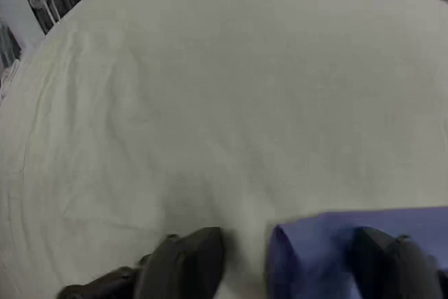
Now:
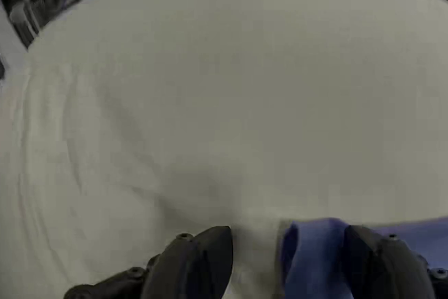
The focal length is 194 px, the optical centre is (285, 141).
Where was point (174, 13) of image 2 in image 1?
out of view
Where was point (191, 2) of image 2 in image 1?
out of view
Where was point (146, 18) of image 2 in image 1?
out of view
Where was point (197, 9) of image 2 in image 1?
out of view
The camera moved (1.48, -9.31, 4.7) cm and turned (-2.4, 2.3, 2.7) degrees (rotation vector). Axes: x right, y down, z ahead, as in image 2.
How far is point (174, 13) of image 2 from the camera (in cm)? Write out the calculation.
Same point in image 1: out of view, so can't triangulate
Depth by eye: about 19.5 cm
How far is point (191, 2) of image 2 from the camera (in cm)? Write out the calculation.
Same point in image 1: out of view, so can't triangulate
Depth by eye: about 20.6 cm
